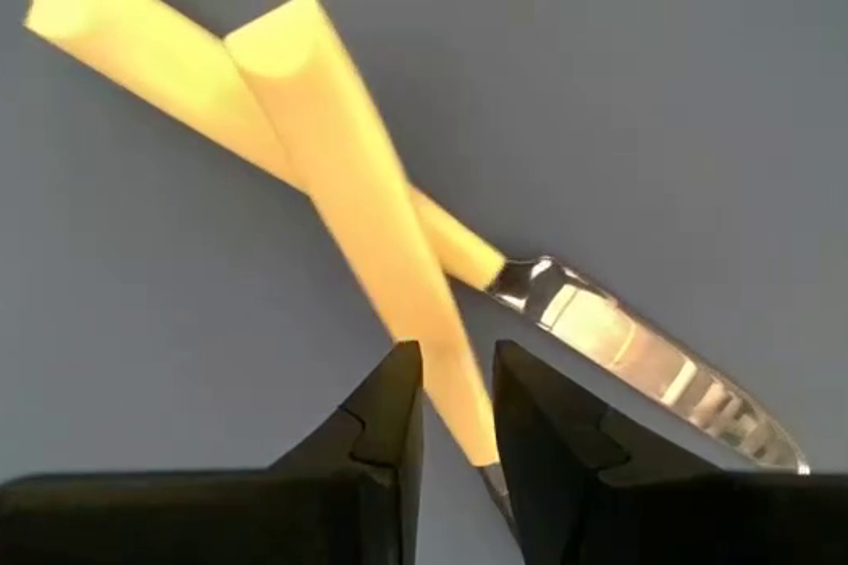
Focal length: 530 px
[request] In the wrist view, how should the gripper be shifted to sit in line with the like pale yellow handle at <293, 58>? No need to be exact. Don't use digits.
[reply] Left by three centimetres; up by six centimetres.
